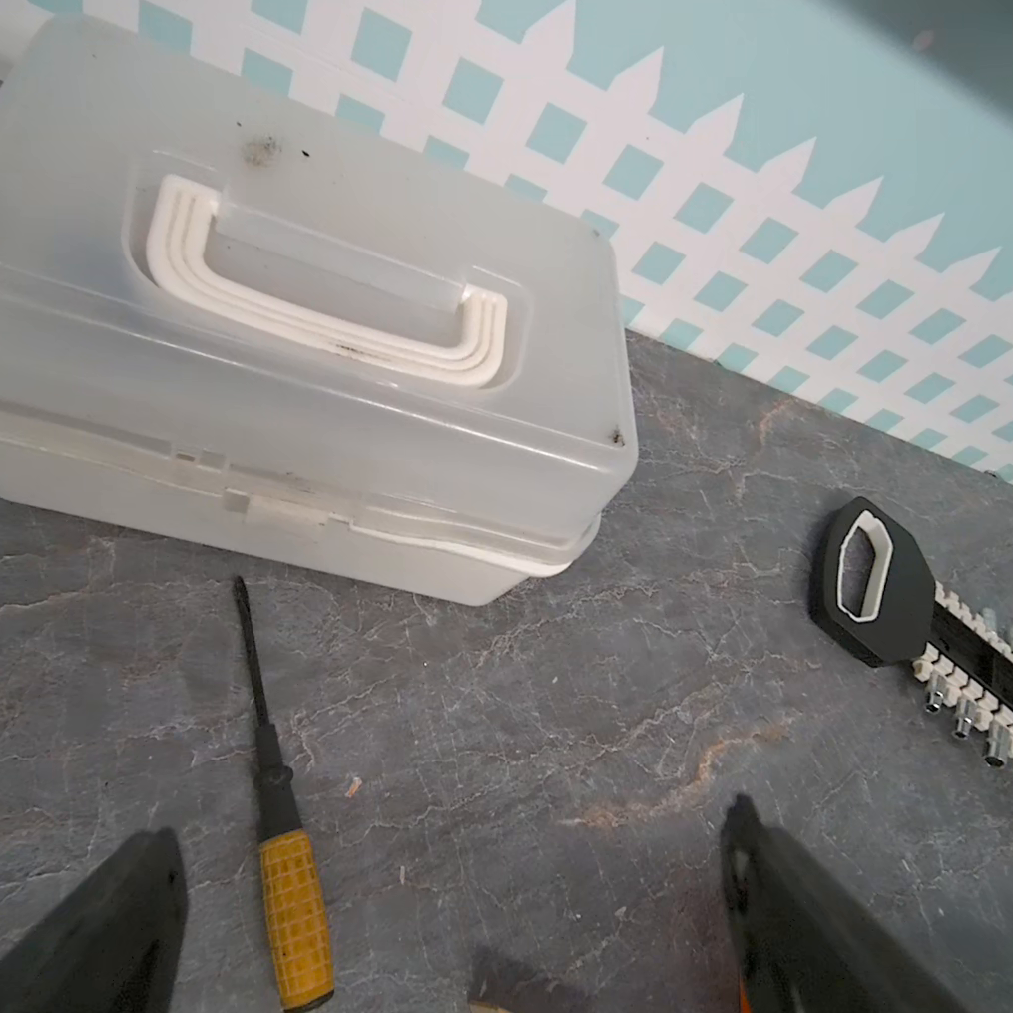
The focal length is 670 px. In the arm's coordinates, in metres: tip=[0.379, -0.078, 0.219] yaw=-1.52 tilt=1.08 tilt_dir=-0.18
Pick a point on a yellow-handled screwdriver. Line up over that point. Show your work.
Yellow-handled screwdriver: pixel (293, 892)
Spot straight below the gripper: (234, 926)
Offset right in the picture ≈ 0.018 m
Offset up in the picture ≈ 0.010 m
Picture right, in the arm's axes = (cos(yaw), sin(yaw)) = (cos(-1.52), sin(-1.52)) = (0.051, -0.999)
Picture up, in the arm's axes = (-sin(yaw), cos(yaw)) = (0.999, 0.051)
Move = offset right × picture right + offset up × picture up = 0.018 × (0.051, -0.999) + 0.010 × (0.999, 0.051) = (0.011, -0.017) m
New position = tip + move = (0.379, -0.078) + (0.011, -0.017) = (0.390, -0.095) m
Distance to move = √(0.011² + (-0.017)²) = 0.02025 m
Lined up before moving (within 0.02 m)? 0.02025 ≥ 0.02, so no
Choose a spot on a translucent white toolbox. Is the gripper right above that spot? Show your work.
Translucent white toolbox: pixel (260, 338)
Spot straight below the gripper: (234, 926)
Offset right in the picture ≈ -0.034 m (as if seen from straight overhead; perspective puts the point's pixel right of the landing spot)
Offset up in the picture ≈ 0.151 m
Picture right, in the arm's axes = (cos(yaw), sin(yaw)) = (cos(-1.52), sin(-1.52)) = (0.051, -0.999)
Picture up, in the arm's axes = (-sin(yaw), cos(yaw)) = (0.999, 0.051)
Move = offset right × picture right + offset up × picture up = -0.034 × (0.051, -0.999) + 0.151 × (0.999, 0.051) = (0.149, 0.042) m
New position = tip + move = (0.379, -0.078) + (0.149, 0.042) = (0.528, -0.036) m
Distance to move = √(0.149² + 0.042²) = 0.155 m
Lined up (within 0.02 m)? 0.155 ≥ 0.02, so no
